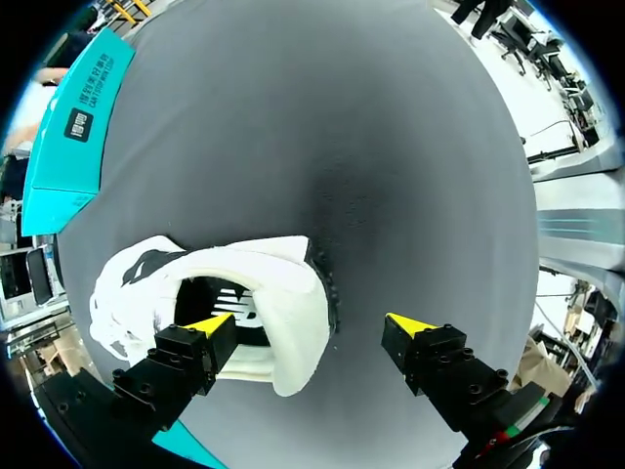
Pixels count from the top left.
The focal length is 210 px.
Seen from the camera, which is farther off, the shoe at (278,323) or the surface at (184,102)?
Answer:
My answer is the surface at (184,102).
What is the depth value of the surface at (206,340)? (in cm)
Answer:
It's 7.1 centimetres away.
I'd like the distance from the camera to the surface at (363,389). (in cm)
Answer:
Roughly 18.8 centimetres from the viewpoint.
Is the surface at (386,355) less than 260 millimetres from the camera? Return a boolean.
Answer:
true
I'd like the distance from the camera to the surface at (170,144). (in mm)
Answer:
178 millimetres.
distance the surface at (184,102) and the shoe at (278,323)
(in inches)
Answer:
They're about 10.4 inches apart.
